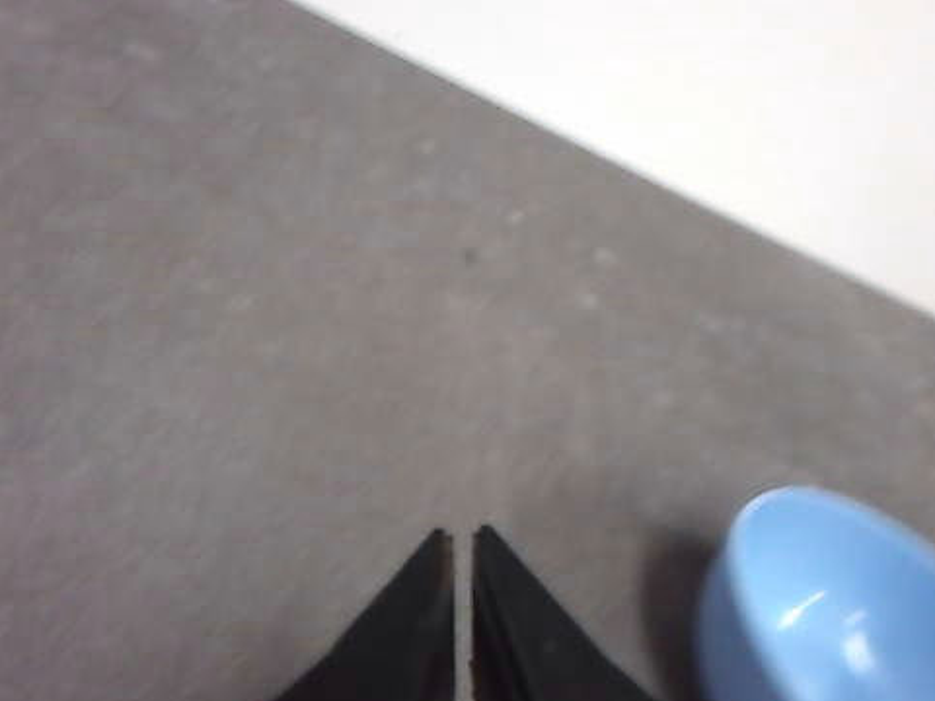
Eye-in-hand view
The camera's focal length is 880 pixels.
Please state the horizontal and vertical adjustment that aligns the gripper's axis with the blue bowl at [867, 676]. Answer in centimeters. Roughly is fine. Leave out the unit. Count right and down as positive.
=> [15, 16]
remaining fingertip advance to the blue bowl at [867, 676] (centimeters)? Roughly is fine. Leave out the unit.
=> 16
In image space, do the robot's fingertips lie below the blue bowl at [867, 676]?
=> no
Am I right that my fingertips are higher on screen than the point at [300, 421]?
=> no
